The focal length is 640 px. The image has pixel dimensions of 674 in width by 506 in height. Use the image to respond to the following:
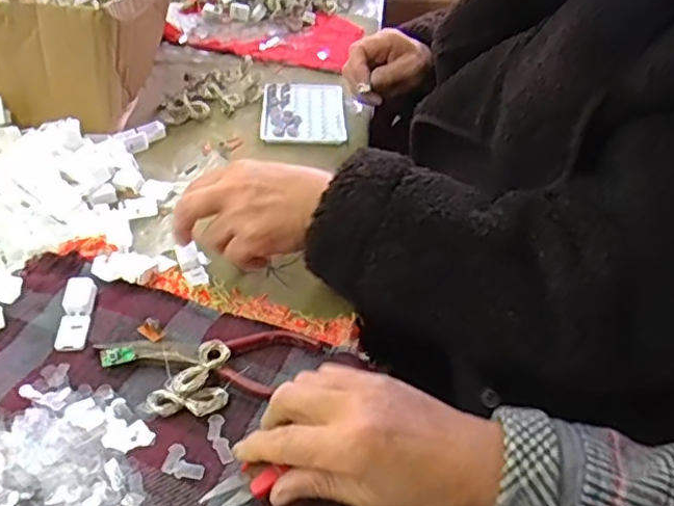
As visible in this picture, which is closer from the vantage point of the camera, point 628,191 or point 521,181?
point 628,191

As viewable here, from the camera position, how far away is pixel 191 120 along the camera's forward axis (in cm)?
71.1

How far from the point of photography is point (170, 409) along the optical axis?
403mm

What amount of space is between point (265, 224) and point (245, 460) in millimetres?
176

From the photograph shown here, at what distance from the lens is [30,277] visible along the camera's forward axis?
0.486 metres

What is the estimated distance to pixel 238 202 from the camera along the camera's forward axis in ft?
1.552

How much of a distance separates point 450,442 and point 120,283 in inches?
11.07

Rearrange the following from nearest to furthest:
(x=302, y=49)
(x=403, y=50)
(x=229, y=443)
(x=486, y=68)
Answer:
1. (x=229, y=443)
2. (x=486, y=68)
3. (x=403, y=50)
4. (x=302, y=49)

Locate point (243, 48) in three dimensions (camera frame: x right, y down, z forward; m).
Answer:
(-0.125, -0.275, 0.855)

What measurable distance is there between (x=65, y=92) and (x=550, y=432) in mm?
541

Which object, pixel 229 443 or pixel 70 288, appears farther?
pixel 70 288

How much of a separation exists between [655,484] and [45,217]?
1.616 ft

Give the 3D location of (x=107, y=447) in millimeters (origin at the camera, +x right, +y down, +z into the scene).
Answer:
(-138, 117, 384)

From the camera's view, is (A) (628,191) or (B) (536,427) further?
(A) (628,191)

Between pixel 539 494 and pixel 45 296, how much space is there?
0.364 metres

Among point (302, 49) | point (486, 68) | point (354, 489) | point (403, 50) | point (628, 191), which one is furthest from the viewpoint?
point (302, 49)

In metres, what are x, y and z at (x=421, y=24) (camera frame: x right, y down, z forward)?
(0.096, -0.258, 0.717)

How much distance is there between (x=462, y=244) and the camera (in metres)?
0.430

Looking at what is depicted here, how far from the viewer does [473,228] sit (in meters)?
0.426

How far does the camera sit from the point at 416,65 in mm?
669

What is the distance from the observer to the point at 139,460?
1.245 ft

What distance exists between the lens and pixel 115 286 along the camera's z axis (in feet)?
1.589

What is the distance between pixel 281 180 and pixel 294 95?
0.307 m
